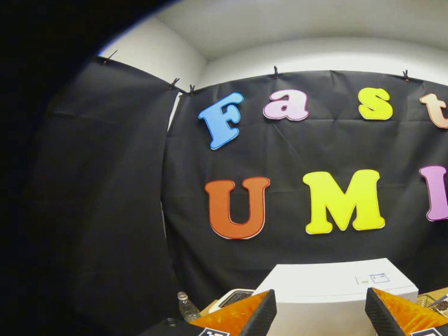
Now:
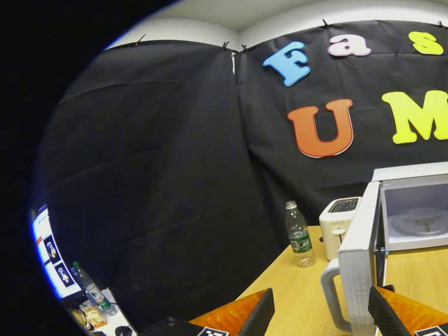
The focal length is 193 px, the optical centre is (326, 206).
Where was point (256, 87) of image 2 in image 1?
[184, 143]
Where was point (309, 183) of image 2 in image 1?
[219, 262]
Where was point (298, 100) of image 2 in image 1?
[219, 168]
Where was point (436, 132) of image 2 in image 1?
[355, 221]
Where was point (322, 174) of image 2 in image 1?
[232, 256]
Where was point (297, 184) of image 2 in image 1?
[207, 262]
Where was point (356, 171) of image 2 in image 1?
[265, 258]
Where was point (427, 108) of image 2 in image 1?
[351, 193]
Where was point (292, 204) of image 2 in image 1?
[183, 295]
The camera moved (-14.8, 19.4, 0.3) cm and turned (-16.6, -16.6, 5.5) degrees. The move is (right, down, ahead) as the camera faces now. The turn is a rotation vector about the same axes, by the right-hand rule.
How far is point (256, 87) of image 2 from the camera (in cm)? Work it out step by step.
Same point in image 1: (184, 143)
Lens distortion: too large to triangulate
Estimated depth ~ 76.5 cm
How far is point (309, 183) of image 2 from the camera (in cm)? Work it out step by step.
Same point in image 1: (219, 262)
Lens distortion: too large to triangulate
Estimated depth ~ 85.6 cm
